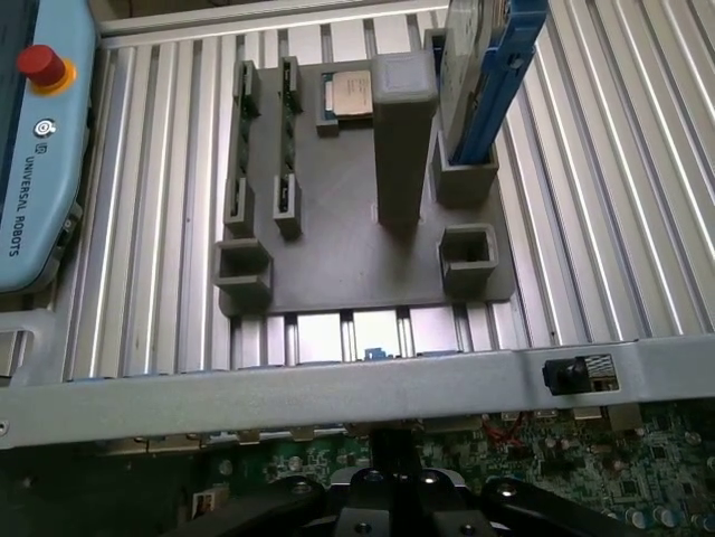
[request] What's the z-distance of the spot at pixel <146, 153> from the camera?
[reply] 0.365m
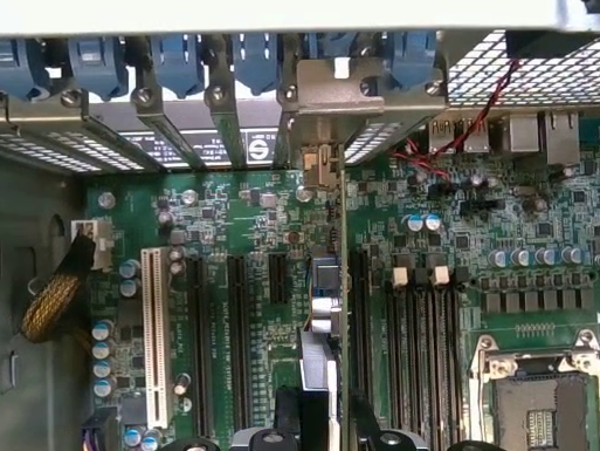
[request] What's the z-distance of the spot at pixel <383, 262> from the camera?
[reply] 0.242m
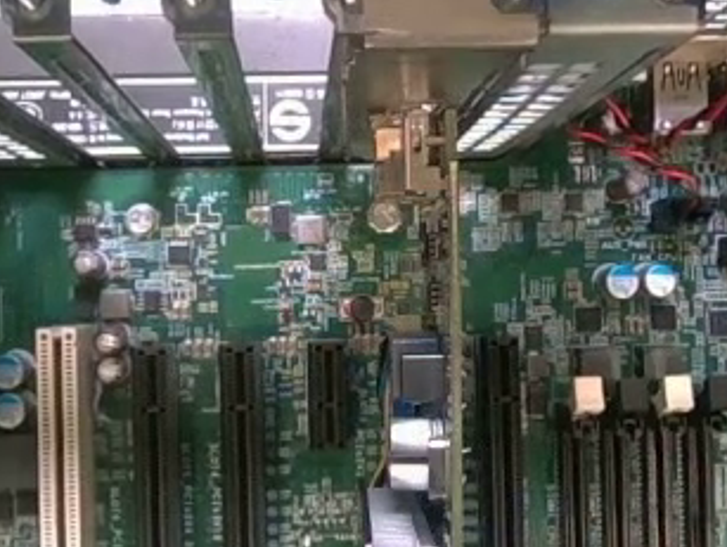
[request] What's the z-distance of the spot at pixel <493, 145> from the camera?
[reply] 0.213m
